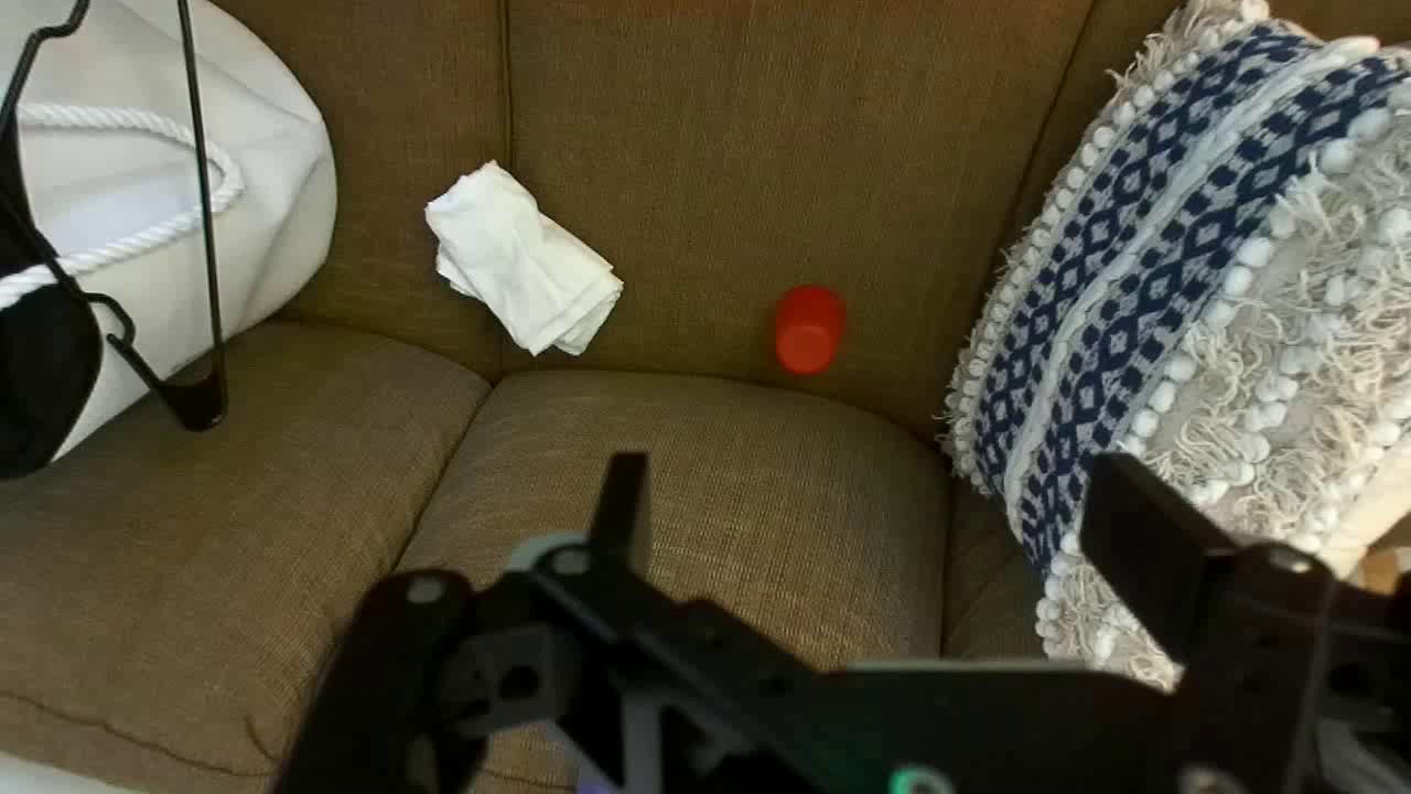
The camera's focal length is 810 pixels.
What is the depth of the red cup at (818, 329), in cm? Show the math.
True size ~ 6.4 cm
Opposite edges: (776, 328), (841, 331)
Size in the image = sqrt((841 - 776)**2 + (331 - 328)**2) = 65 px
Distance = focal length * true size / size in the image = 810 * 6.4 / 65 = 79.8 cm
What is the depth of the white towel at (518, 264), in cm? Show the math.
True size ~ 21.1 cm
Opposite edges: (442, 196), (595, 333)
Size in the image = sqrt((595 - 442)**2 + (333 - 196)**2) = 205 px
Distance = focal length * true size / size in the image = 810 * 21.1 / 205 = 83.4 cm
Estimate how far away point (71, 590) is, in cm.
68.2
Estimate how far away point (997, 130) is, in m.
0.75
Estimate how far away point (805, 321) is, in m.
0.79
